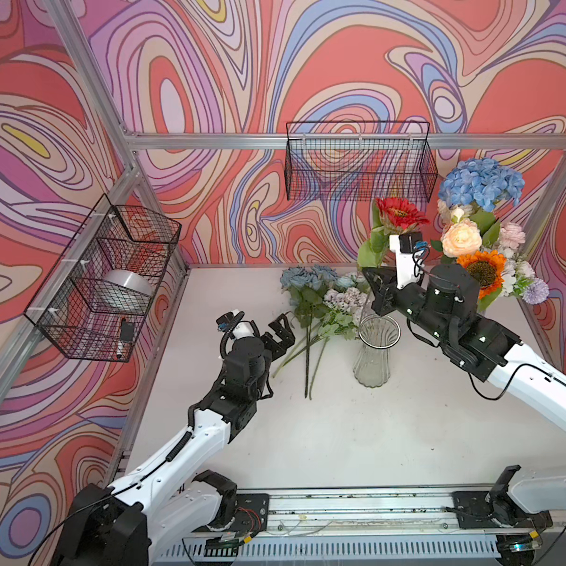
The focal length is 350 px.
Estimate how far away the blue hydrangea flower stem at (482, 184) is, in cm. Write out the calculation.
Actual span ≈ 17.0 cm
Opposite edges: (444, 177), (521, 190)
Span in the image = √((521 - 444)² + (190 - 177)²) = 78 px
Distance = focal length · actual span / span in the image = 350 · 17.0 / 78 = 76.3 cm
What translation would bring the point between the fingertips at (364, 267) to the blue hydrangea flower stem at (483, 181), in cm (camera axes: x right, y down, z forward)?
26.7, -19.5, 8.3
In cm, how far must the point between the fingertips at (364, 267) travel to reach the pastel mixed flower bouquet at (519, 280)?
38.5
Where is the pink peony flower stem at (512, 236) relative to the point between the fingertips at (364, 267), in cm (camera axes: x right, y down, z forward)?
38.5, -9.5, 18.7
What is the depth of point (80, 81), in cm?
78.1
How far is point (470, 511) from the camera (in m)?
0.741
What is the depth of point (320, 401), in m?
0.919
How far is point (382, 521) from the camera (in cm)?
73.7
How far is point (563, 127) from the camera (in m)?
0.932
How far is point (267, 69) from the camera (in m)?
0.828
